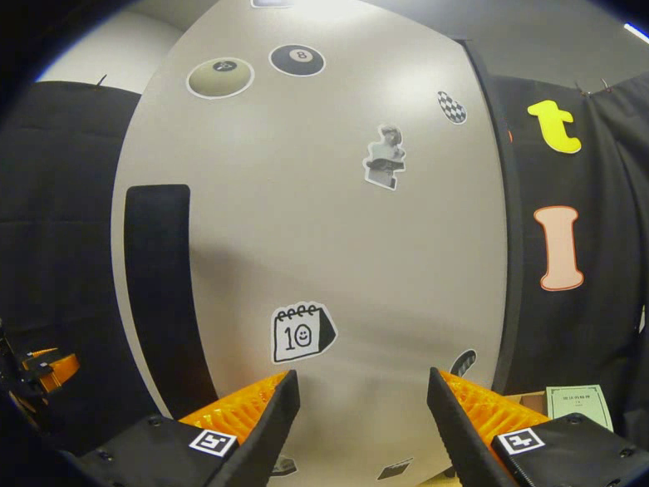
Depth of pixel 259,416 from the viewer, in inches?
Its depth is about 3.5 inches.

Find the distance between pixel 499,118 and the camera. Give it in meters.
Its depth is about 0.250 meters.

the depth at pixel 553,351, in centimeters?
Looks like 47.6 centimeters.

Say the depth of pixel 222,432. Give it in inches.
Approximately 2.9 inches.

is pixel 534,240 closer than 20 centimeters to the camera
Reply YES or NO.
NO

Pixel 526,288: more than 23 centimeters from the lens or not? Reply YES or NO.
YES

